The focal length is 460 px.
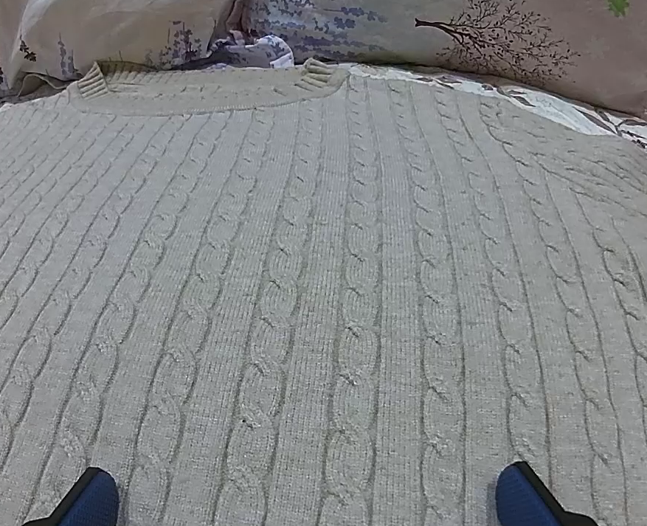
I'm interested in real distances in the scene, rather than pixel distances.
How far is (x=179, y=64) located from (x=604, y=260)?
344mm

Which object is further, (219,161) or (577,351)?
(219,161)

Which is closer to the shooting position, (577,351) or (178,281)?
(577,351)

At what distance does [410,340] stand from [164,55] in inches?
13.02

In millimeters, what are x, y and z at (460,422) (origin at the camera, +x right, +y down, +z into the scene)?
(35, 39, 107)

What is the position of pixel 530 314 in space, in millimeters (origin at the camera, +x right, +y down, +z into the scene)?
(67, 14, 136)

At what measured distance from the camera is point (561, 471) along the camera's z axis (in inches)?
3.74

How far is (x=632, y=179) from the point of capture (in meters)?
0.212

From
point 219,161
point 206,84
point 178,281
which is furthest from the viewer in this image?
point 206,84

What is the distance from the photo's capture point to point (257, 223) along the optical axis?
0.567 ft

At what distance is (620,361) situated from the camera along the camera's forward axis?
12.0cm

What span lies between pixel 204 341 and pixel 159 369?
0.051 ft

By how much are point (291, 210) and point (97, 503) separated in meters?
0.128

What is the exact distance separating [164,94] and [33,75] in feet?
0.546

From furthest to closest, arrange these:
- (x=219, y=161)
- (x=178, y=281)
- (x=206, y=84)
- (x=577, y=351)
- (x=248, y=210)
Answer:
(x=206, y=84)
(x=219, y=161)
(x=248, y=210)
(x=178, y=281)
(x=577, y=351)

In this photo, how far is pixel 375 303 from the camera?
0.457ft

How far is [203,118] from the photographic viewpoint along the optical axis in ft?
0.873

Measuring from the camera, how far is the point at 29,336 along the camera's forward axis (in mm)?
128

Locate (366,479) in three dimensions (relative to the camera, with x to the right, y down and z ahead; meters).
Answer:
(0.010, 0.049, 0.096)

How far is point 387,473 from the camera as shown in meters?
0.097

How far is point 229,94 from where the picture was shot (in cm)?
30.6

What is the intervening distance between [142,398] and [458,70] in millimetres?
367

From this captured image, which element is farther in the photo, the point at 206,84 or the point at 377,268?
the point at 206,84
